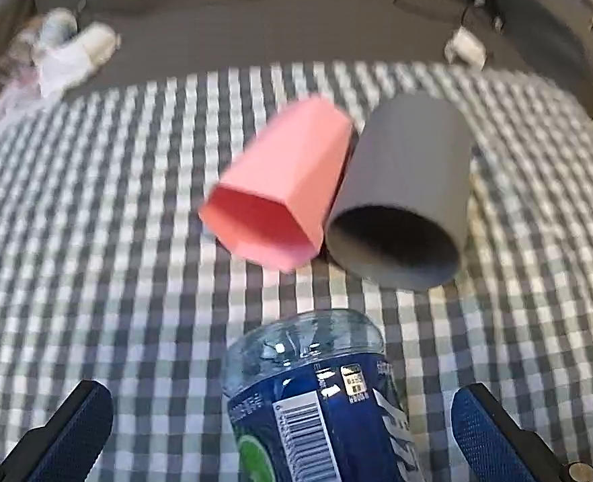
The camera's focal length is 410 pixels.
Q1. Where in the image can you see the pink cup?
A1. (280, 185)

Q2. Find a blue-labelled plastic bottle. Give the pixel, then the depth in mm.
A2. (331, 467), 109 mm

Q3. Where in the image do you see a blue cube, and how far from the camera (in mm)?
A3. not in this picture

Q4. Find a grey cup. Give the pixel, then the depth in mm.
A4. (408, 191), 179 mm

